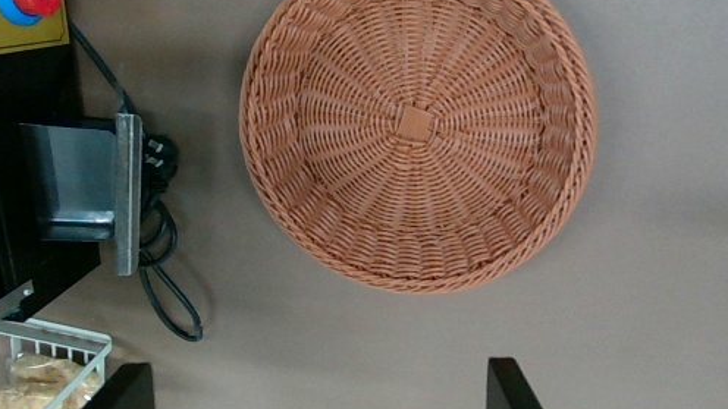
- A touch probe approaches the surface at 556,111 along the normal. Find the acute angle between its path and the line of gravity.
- ~65 degrees
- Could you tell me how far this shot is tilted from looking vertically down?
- ~24 degrees
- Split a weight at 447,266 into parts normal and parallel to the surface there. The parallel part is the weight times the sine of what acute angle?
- ~57 degrees
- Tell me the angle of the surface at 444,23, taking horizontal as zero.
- ~8 degrees
